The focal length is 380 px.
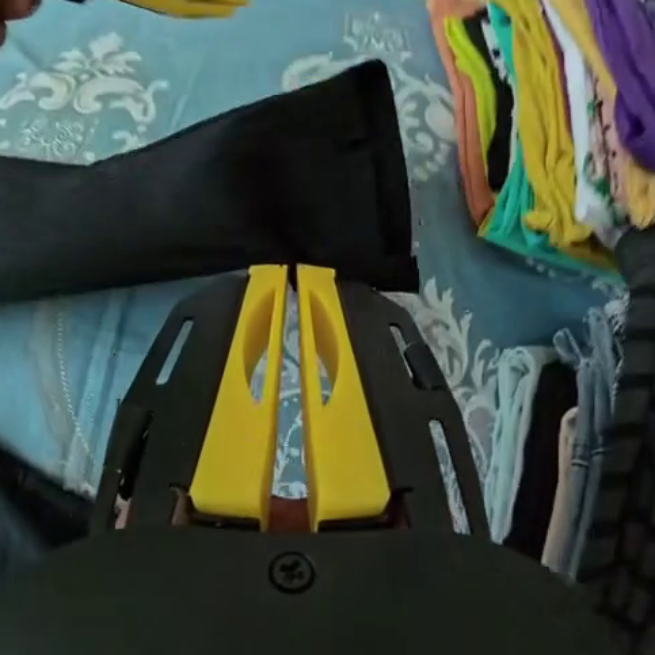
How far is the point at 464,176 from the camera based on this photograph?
40.3cm

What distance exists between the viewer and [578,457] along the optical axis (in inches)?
9.00

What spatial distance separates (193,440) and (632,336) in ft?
0.853

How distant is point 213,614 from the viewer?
43mm

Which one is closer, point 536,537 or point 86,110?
point 536,537

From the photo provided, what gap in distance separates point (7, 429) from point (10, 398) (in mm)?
30

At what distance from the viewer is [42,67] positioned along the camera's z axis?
0.378 metres

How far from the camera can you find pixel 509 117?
351mm

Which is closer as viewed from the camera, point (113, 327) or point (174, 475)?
point (174, 475)

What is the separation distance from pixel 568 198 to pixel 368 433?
0.980 feet

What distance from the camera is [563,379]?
285 mm

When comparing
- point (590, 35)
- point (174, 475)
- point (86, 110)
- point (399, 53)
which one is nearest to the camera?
point (174, 475)

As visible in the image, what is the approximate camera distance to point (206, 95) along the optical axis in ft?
1.331

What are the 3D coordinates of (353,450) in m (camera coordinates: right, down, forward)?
(0.005, 0.024, 0.072)

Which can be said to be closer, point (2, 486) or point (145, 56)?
point (2, 486)

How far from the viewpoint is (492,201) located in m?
0.371

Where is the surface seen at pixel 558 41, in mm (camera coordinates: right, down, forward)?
(241, -275, 274)

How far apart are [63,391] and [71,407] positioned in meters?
0.017

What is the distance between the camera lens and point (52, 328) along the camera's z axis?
0.304 m

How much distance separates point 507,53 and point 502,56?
0.036 metres

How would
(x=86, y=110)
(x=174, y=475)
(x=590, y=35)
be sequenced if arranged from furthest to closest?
(x=86, y=110)
(x=590, y=35)
(x=174, y=475)

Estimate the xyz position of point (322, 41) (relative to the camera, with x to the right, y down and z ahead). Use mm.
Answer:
(-1, -421, 465)
